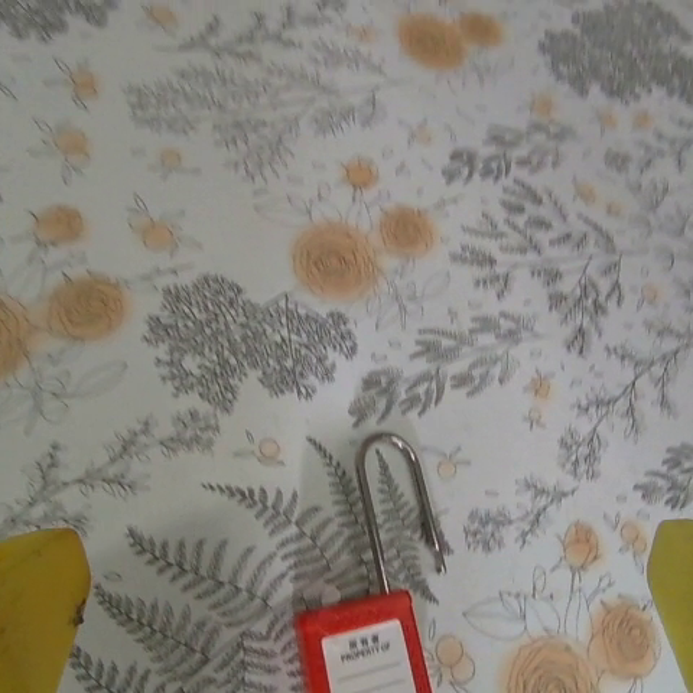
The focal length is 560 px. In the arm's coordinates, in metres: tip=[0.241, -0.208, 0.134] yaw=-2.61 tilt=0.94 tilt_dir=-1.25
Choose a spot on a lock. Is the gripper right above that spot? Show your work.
Lock: pixel (360, 646)
Spot straight below the gripper: (274, 589)
Error right in the image ≈ 0.025 m
Error up in the image ≈ -0.018 m
Image right, in the arm's axes = (cos(yaw), sin(yaw)) = (cos(-2.61), sin(-2.61)) = (-0.862, -0.507)
Image up, in the arm's axes = (-sin(yaw), cos(yaw)) = (0.507, -0.862)
Move = error right × image right + error up × image up = 0.025 × (-0.862, -0.507) + (-0.018) × (0.507, -0.862) = (-0.031, 0.003) m
Goal = tip + move = (0.241, -0.208) + (-0.031, 0.003) = (0.210, -0.205) m
Distance to move = √((-0.031)² + 0.003²) = 0.031 m
Lined up (within 0.02 m)? 0.031 ≥ 0.02, so no
